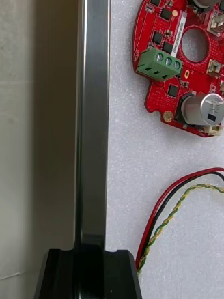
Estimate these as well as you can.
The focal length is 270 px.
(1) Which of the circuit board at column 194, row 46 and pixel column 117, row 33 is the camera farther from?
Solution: The circuit board at column 194, row 46 is the more distant one.
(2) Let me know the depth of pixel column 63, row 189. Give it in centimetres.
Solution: 16.9 centimetres from the camera.
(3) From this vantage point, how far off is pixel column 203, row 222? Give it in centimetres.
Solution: Somewhere near 23.1 centimetres.
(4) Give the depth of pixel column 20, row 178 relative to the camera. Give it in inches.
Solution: The depth is 6.2 inches.
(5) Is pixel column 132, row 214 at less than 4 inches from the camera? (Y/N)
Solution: N
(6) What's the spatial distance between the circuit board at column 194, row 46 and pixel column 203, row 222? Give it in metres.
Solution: Around 0.142 metres, point to point.
